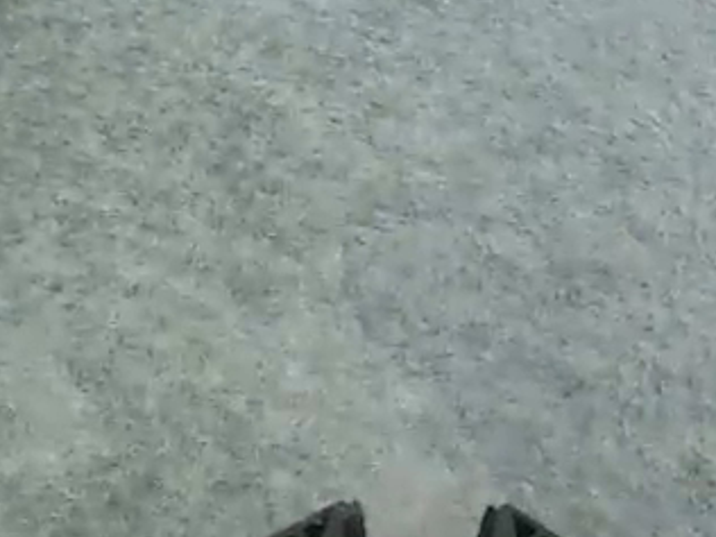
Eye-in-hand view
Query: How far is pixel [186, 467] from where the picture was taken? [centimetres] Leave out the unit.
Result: 23.2
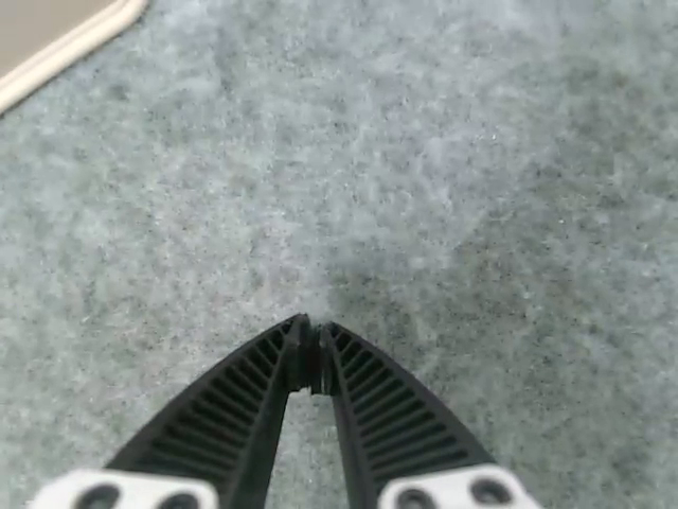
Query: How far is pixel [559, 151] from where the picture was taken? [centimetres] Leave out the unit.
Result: 13.9
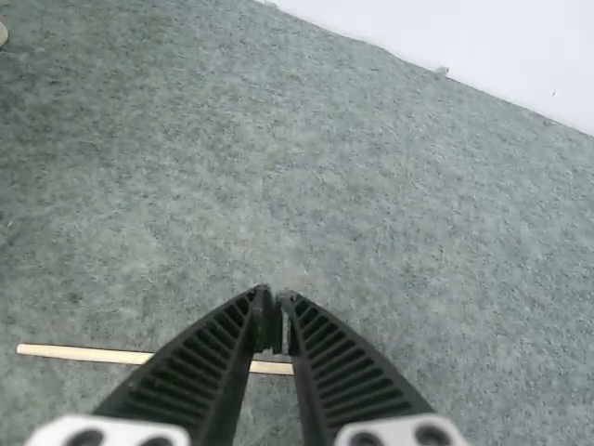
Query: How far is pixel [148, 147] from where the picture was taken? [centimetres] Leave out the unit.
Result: 26.9
